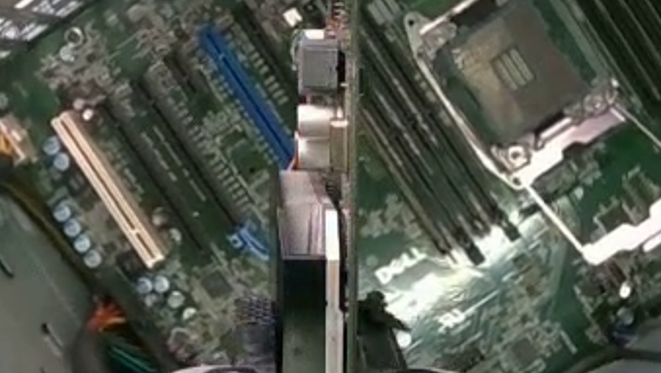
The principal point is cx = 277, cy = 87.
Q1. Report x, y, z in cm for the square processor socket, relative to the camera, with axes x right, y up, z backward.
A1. [11.5, 1.2, -37.8]

